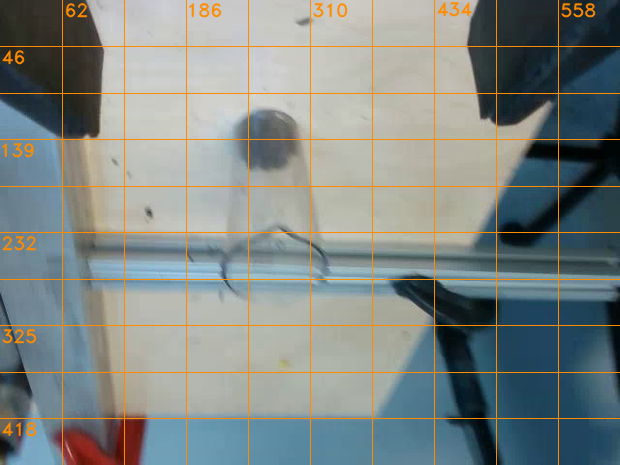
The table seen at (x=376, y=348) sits 21.7 in from the camera.
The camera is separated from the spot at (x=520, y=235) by 62.3 in.
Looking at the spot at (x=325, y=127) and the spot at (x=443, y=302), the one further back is the spot at (x=443, y=302).
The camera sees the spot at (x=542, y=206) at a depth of 60.0 in.
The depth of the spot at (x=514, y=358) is 54.2 in.
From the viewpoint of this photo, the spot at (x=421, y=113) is 14.3 in away.
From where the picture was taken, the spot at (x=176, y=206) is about 15.8 in away.
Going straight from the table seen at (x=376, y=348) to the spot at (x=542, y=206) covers 44.4 in.
